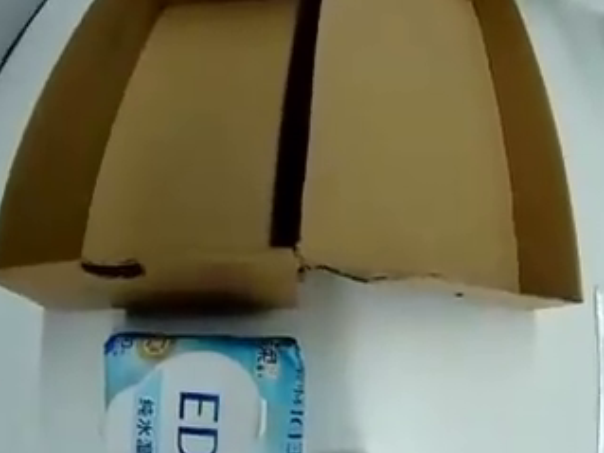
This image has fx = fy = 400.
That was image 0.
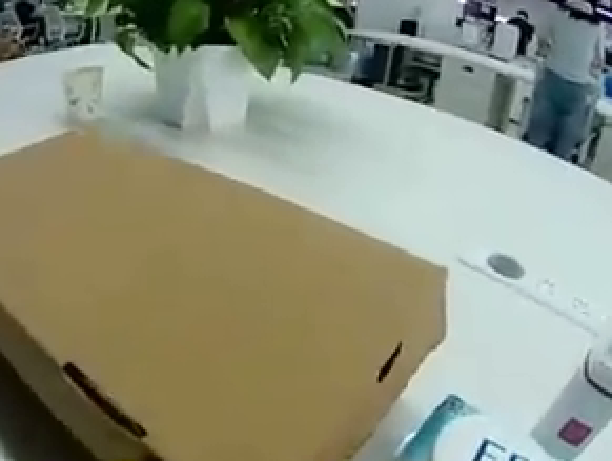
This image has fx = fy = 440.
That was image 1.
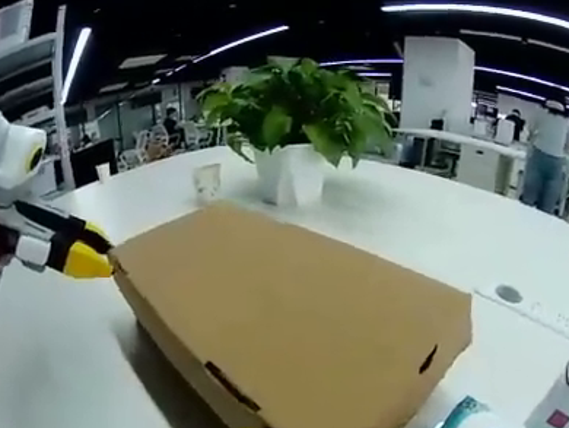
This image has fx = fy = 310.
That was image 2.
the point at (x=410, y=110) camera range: 194.1 in
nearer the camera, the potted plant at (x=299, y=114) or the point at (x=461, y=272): the point at (x=461, y=272)
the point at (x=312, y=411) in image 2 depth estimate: 3.9 in
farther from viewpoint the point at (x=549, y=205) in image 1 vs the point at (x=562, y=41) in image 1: the point at (x=562, y=41) in image 1
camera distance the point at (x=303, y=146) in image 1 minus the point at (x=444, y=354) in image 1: 12.7 in
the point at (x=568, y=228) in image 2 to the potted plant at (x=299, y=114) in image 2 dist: 28.9 in
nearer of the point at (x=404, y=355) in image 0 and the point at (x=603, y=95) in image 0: the point at (x=404, y=355) in image 0
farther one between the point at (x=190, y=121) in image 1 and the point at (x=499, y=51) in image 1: the point at (x=499, y=51) in image 1
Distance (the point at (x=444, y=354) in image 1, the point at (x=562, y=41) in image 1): 99.8 in
